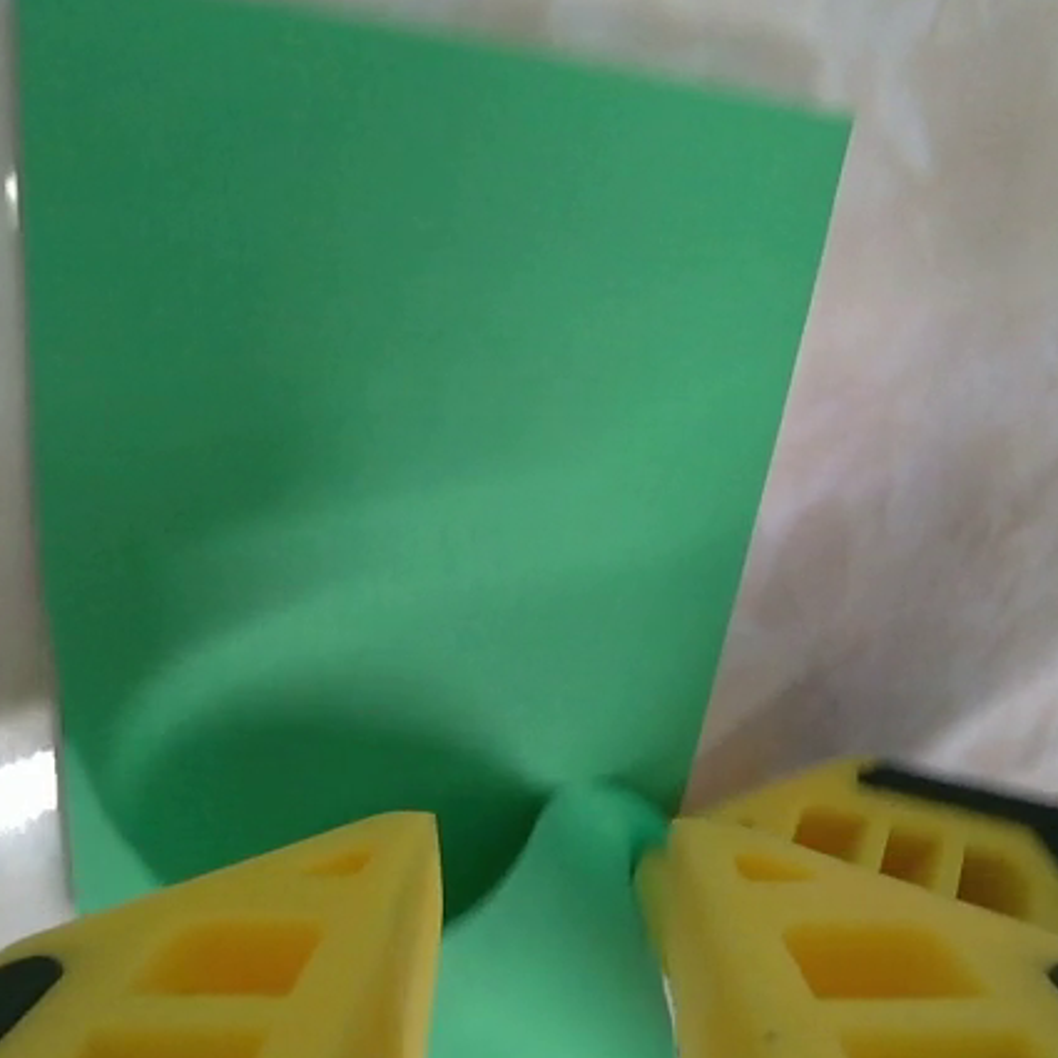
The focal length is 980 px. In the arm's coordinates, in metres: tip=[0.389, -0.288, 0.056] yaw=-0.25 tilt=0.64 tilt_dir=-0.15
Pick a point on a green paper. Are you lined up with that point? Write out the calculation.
Green paper: pixel (416, 322)
Spot straight below the gripper: (376, 687)
Gap right in the image ≈ 0.008 m
Gap up in the image ≈ 0.044 m
Image right, in the arm's axes = (cos(yaw), sin(yaw)) = (cos(-0.25), sin(-0.25)) = (0.969, -0.247)
Image up, in the arm's axes = (-sin(yaw), cos(yaw)) = (0.247, 0.969)
Move = gap right × image right + gap up × image up = 0.008 × (0.969, -0.247) + 0.044 × (0.247, 0.969) = (0.019, 0.041) m
Target = tip + move = (0.389, -0.288) + (0.019, 0.041) = (0.408, -0.247) m
Length of the move = √(0.019² + 0.041²) = 0.045 m
Lined up (within 0.02 m)? 0.045 ≥ 0.02, so no
